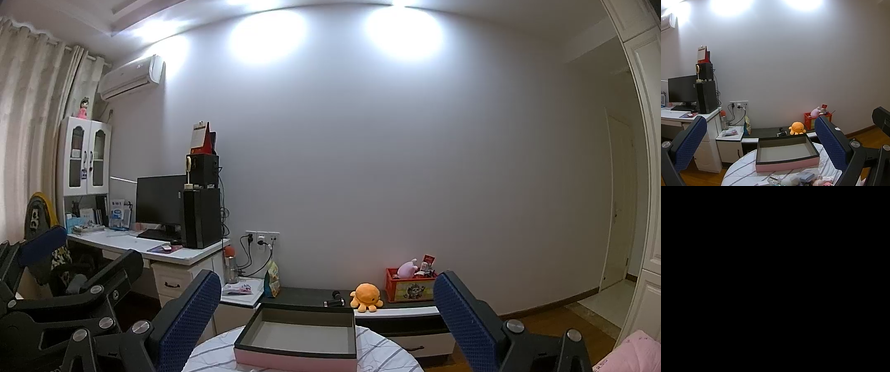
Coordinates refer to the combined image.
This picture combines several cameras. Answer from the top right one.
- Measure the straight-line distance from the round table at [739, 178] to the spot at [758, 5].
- About 1.87 m.
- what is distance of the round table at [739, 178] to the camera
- The camera is 0.43 m from the round table at [739, 178].
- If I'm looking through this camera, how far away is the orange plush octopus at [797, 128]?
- About 1.41 m.
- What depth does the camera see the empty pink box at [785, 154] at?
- About 0.61 m from the camera.
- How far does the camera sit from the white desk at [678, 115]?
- The camera is 1.17 m from the white desk at [678, 115].
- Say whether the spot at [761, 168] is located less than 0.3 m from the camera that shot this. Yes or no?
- no
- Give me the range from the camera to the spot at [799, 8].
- Around 1.51 m.
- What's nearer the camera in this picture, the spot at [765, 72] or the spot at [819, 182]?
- The spot at [819, 182], by the look of it.
